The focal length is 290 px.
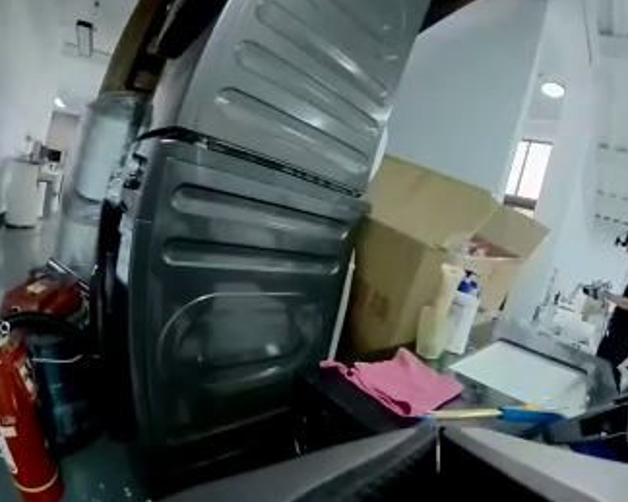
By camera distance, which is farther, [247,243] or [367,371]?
[247,243]

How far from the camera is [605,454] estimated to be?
146mm

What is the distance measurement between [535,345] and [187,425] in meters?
1.019

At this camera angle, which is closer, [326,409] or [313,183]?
[326,409]

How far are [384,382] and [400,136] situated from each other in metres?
1.617

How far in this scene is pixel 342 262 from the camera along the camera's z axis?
2.570ft

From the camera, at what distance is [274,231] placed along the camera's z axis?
0.643 metres

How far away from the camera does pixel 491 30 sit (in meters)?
1.284

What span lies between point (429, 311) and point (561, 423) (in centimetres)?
34.1

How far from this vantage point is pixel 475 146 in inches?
51.02

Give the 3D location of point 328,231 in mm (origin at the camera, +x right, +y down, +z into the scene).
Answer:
(34, -47, 727)

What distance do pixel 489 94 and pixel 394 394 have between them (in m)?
1.573

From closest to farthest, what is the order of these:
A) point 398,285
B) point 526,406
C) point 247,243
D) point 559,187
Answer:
point 526,406, point 247,243, point 398,285, point 559,187

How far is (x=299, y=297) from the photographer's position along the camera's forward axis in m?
0.726

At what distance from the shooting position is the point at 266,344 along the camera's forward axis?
696mm

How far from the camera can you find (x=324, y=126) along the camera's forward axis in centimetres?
64.1

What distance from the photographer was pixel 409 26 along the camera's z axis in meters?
0.676

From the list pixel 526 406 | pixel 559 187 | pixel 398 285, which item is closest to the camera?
pixel 526 406

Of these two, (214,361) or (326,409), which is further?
(214,361)

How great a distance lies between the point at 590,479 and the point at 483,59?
1.894m

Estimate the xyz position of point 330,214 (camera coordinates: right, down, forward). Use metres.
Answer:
(0.037, -0.088, 0.720)

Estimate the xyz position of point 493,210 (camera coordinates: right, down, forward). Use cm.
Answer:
(45.0, -11.9, 65.8)

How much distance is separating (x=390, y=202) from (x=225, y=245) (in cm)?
46.4
